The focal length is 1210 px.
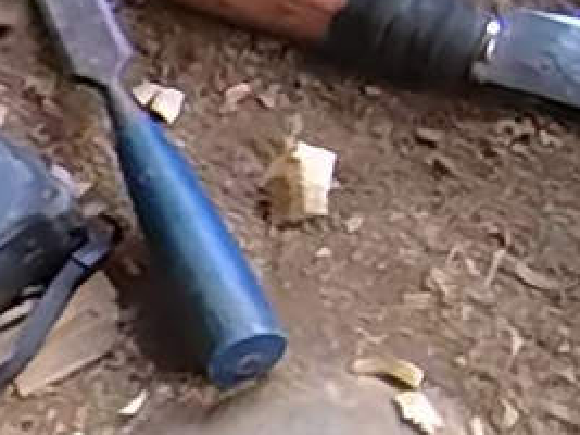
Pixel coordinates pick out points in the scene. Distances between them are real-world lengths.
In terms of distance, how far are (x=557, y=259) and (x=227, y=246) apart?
0.384ft

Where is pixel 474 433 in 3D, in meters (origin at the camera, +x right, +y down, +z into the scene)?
(0.058, 0.068, 0.383)

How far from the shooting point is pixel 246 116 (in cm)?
46.2

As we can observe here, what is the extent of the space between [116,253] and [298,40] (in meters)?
0.109

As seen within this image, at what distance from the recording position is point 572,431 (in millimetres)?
386

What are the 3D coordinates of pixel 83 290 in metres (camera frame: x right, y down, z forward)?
(-0.069, 0.024, 0.423)

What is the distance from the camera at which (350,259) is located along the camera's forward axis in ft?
1.399

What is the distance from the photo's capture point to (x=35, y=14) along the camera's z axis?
0.484 meters

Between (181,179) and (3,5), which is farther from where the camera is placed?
(3,5)

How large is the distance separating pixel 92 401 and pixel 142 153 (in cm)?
8.4

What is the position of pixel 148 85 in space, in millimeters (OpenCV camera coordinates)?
(-54, -50, 469)

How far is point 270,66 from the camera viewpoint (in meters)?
0.473

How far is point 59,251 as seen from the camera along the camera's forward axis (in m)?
0.424

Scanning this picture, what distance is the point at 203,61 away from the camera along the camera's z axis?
18.73 inches

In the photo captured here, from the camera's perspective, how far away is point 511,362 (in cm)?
39.8

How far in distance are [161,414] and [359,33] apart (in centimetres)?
15.7

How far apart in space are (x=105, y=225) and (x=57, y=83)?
0.069 metres

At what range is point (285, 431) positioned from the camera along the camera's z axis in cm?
37.5

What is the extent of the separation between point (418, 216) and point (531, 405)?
0.082m
